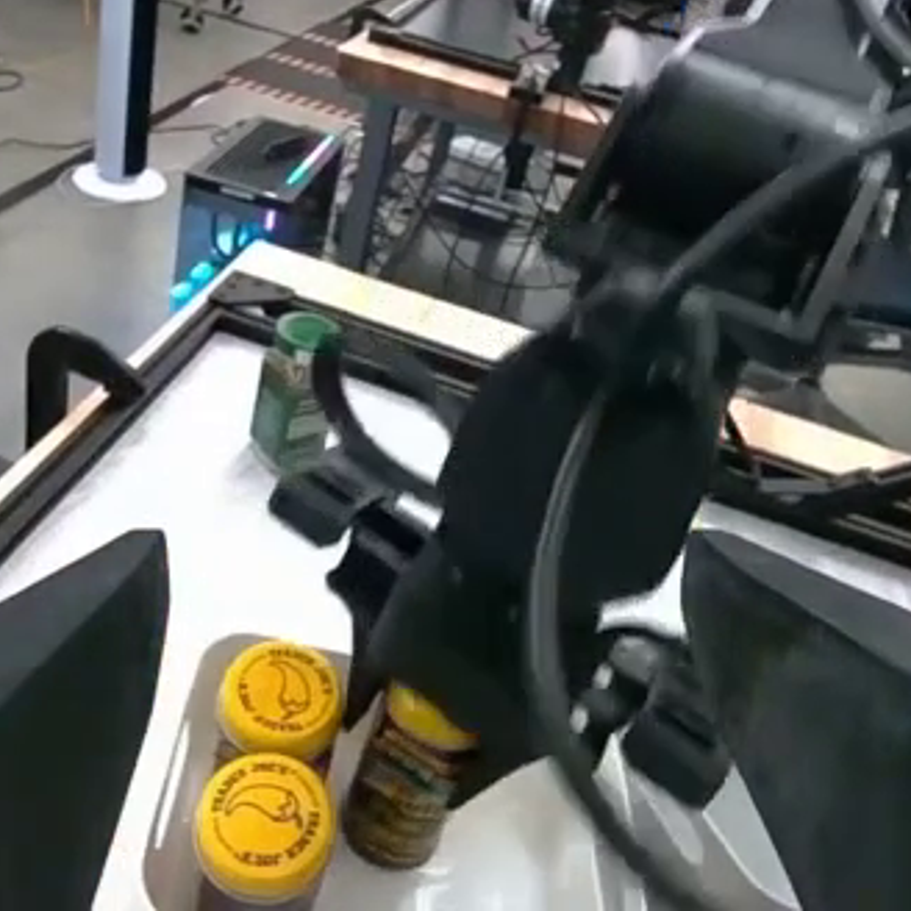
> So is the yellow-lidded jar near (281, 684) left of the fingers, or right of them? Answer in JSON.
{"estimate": "left"}
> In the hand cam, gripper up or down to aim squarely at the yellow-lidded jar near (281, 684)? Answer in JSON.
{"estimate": "down"}
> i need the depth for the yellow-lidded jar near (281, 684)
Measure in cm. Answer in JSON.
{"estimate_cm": 35.9}
